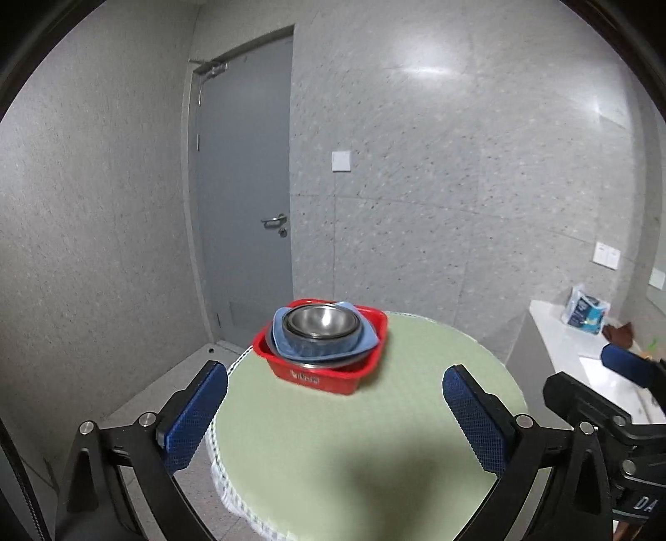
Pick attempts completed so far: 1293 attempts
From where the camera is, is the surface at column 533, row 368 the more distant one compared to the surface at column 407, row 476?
Yes

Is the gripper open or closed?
Open

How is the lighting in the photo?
Fairly bright indoor light

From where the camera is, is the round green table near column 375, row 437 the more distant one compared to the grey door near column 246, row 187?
No

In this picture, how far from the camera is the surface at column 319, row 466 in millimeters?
About 298 millimeters

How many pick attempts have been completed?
1293 pick attempts have been completed so far.

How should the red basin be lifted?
Keep it level so nothing tips out

